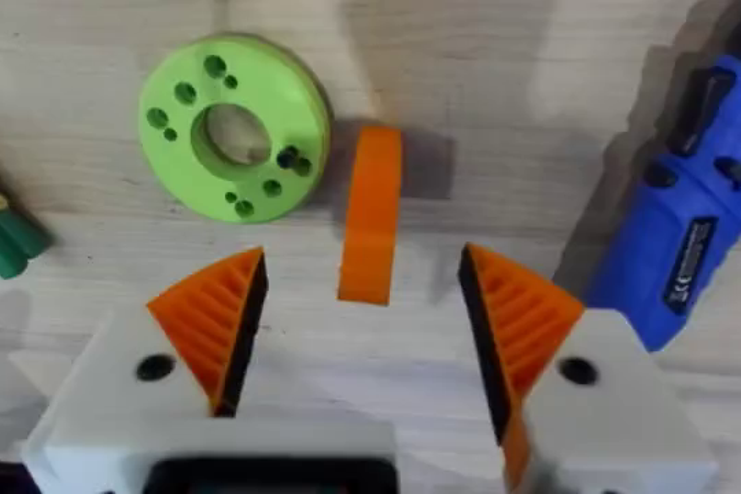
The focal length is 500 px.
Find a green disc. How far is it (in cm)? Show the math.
Pixel: (231, 69)
Opposite edges: (140, 128), (330, 128)
Size in the image = 330 − 140 = 190 px
True size ≈ 8.8 cm
Depth = focal length × true size / size in the image = 500 × 8.8 / 190 = 23.2 cm
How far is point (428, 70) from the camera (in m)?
0.229
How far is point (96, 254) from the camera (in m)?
0.298
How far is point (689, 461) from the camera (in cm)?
8.2
